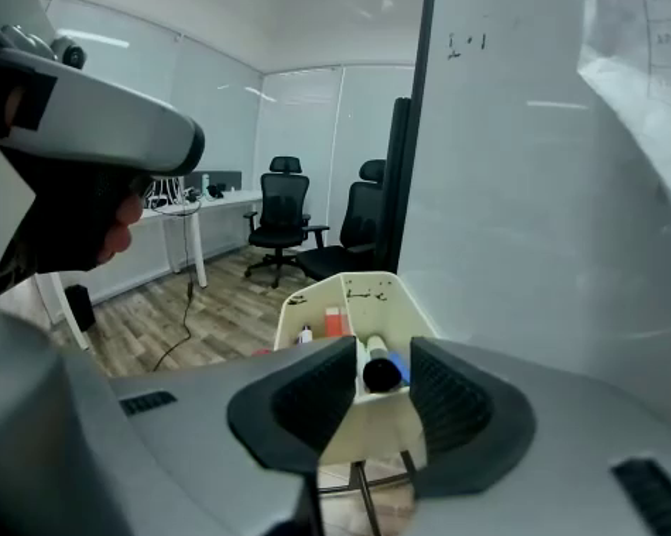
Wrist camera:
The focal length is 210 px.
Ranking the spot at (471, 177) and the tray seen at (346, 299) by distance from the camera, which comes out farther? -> the tray seen at (346, 299)
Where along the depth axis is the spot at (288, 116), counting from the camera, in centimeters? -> Estimated at 223 cm.
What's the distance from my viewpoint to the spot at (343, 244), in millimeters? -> Maybe 1787 mm.
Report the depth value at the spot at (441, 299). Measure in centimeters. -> I'd say 13 cm.
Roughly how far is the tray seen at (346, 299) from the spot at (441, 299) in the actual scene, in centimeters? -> Roughly 9 cm.
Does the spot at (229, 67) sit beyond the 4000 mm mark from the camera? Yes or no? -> No.
